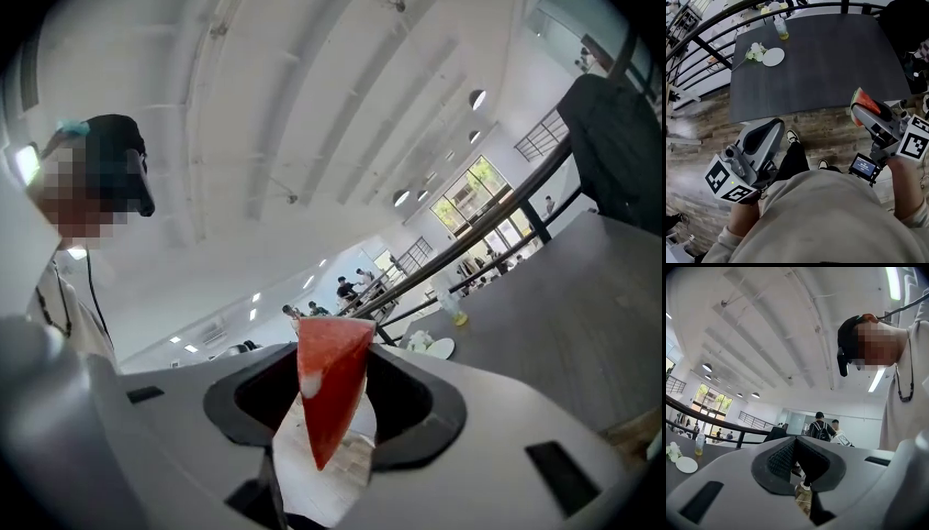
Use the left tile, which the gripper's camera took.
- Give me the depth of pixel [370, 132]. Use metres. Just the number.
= 3.36
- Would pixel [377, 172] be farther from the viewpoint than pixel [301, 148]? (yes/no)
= yes
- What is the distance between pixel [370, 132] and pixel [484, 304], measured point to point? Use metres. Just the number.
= 4.41
